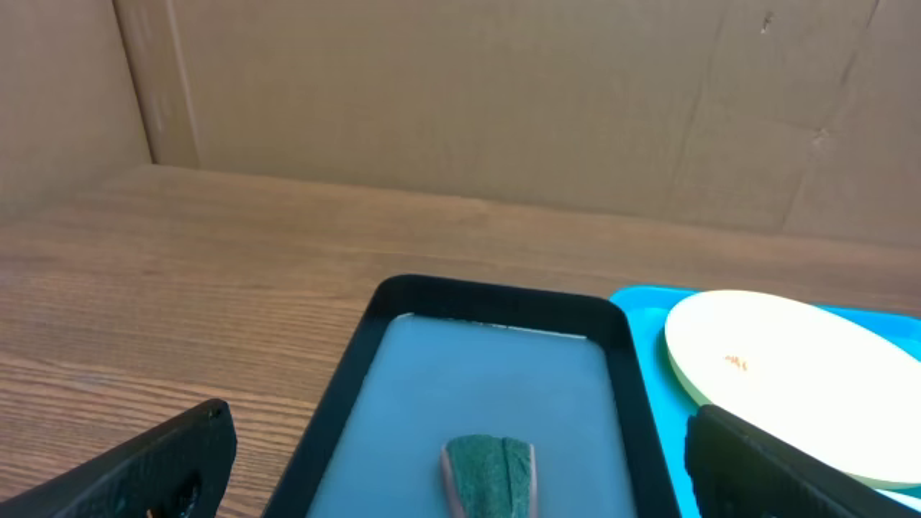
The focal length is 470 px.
Query: Would a move to the left bring the gripper in line with the sponge? True or false?
Result: False.
Query: Along the line the hand is pointing, how far ahead of the fingertips does the sponge lie in centimeters? Roughly is fine. Spell it out.
Result: Nine centimetres.
Query: wrist cam: the sponge above or below the jaws' center line, how far
Measure in centimeters. Roughly is fine. Spell it out.
Result: Thirteen centimetres down.
